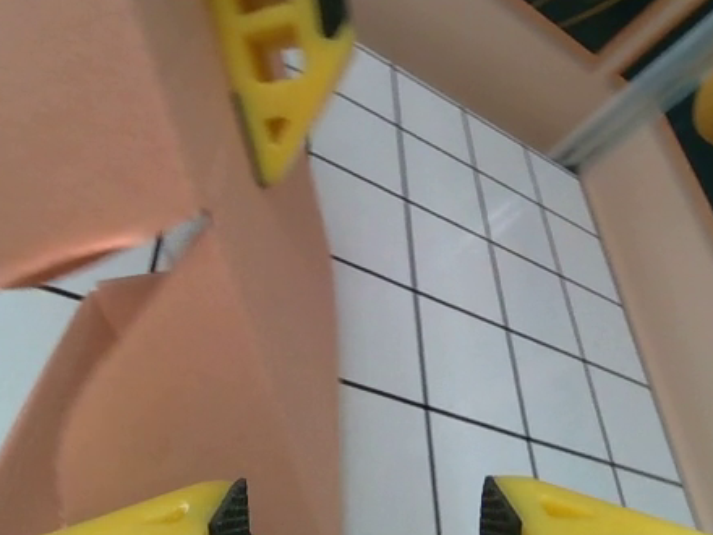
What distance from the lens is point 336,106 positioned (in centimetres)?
58.2

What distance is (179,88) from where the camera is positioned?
0.093 metres

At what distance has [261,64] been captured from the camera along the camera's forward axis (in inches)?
5.02

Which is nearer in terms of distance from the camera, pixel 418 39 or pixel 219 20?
pixel 219 20

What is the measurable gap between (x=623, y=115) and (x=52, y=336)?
0.742 meters

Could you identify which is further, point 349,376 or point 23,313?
point 349,376

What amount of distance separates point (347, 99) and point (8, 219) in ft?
1.756

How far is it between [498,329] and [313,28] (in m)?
0.446

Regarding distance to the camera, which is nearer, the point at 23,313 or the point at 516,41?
the point at 23,313

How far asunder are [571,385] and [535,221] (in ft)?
0.657

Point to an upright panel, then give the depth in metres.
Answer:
(247, 372), 0.117 metres

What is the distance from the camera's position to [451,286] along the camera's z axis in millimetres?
533

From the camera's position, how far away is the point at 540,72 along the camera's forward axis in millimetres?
790

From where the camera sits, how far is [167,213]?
89 millimetres

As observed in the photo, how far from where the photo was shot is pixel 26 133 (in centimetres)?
8.3

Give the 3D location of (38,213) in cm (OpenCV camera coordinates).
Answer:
(-4.3, -0.7, 8.6)

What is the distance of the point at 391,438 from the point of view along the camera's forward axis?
403 millimetres

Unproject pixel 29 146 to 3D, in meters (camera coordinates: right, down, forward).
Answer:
(-0.043, -0.016, 0.084)
